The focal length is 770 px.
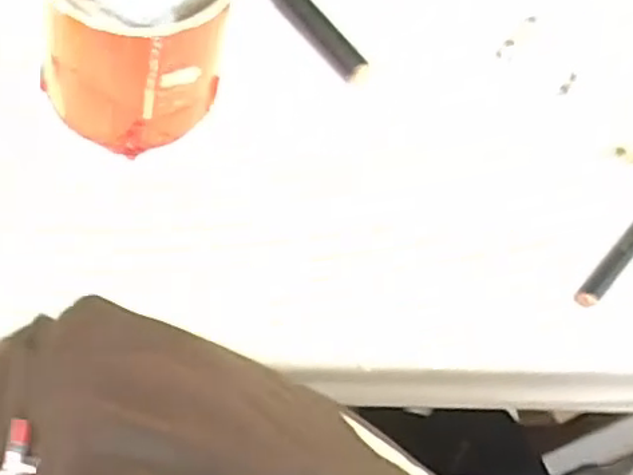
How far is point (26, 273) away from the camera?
535 millimetres

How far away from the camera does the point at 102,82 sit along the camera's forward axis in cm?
30.8

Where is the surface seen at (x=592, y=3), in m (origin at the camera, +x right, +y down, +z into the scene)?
(0.127, -0.111, 0.421)

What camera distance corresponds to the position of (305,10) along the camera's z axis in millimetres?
389

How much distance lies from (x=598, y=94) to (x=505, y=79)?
1.59 inches

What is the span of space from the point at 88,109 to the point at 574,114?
0.221m

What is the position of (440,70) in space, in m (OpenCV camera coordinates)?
(0.058, -0.082, 0.416)

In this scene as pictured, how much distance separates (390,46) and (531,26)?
0.066 meters

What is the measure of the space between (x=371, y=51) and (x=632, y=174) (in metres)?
0.139

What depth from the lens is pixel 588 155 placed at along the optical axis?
0.393 metres

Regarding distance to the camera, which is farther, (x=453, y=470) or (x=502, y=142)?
(x=453, y=470)

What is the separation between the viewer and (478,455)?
54.1 cm

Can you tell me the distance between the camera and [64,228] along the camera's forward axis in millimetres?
536

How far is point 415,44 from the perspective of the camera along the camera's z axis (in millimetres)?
420

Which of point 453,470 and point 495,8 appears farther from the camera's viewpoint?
point 453,470

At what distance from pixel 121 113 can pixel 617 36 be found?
0.241 m

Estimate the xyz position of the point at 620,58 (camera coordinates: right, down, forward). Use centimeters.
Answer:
(13.6, -8.2, 40.7)

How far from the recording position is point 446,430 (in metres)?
0.537

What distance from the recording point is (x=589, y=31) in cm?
41.0
